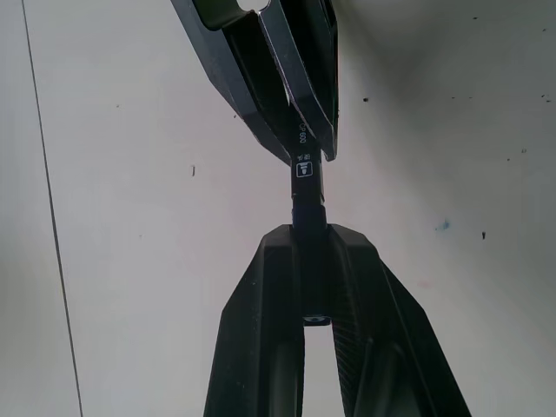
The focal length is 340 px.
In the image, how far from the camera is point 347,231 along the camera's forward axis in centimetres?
8.8

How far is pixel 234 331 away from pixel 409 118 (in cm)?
10.3

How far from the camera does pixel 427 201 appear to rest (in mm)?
121

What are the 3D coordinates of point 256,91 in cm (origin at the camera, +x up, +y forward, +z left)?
(3.1, 8.9, 0.6)

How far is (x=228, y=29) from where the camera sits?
3.20 inches

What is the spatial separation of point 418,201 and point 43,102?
9.34 inches

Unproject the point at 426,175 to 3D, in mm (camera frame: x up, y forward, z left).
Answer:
(13, 122, -53)

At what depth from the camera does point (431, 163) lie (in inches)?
4.82

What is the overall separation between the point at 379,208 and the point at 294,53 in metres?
0.07

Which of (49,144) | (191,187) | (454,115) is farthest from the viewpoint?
(49,144)

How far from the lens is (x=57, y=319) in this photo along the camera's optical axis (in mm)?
187

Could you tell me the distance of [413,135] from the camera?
12.6 cm

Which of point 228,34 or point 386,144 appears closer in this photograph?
point 228,34

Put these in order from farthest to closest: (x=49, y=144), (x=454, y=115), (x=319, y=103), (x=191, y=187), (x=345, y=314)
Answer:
(x=49, y=144) → (x=191, y=187) → (x=454, y=115) → (x=319, y=103) → (x=345, y=314)

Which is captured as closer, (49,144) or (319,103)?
(319,103)

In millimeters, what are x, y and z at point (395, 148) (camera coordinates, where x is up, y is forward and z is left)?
(23, 128, -44)

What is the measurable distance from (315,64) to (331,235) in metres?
0.04

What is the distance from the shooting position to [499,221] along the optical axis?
11.2 centimetres

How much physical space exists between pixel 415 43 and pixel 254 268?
0.11 metres

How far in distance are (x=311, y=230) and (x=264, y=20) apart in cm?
5.5

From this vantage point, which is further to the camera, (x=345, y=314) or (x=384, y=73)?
(x=384, y=73)

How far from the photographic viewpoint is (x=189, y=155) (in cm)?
16.7

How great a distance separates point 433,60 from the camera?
5.00 inches
